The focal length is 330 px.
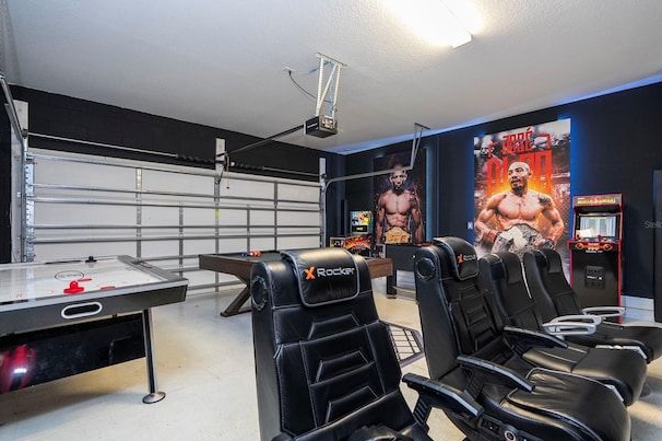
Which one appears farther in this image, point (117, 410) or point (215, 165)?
point (215, 165)

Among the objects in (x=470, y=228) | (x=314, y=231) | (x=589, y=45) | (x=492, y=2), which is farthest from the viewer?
(x=314, y=231)

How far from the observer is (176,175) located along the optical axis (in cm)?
564

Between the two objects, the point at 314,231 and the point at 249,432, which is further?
the point at 314,231

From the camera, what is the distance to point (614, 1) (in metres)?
2.67

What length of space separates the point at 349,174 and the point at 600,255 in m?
5.42

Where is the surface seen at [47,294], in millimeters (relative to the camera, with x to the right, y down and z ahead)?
(-1724, 453, 2008)

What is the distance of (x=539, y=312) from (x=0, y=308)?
348cm

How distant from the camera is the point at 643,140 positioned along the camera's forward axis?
4304 mm

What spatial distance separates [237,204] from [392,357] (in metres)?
5.44

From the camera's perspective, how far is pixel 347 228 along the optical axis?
8.13 m

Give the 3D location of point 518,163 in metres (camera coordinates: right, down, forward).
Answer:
(3.05, -0.92, 5.33)

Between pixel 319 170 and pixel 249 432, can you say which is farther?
pixel 319 170

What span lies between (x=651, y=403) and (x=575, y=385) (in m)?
1.40

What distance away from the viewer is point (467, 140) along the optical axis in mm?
6083

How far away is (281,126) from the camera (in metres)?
6.06

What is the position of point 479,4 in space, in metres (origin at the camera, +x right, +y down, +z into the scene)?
(1.24, -1.80, 2.76)

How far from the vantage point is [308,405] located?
1143mm

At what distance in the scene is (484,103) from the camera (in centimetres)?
491

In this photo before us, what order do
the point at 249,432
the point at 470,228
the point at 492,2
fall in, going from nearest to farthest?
the point at 249,432 < the point at 492,2 < the point at 470,228

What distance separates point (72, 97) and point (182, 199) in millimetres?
2030

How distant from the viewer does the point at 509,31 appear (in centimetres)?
309

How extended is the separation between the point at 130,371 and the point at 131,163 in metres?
3.46
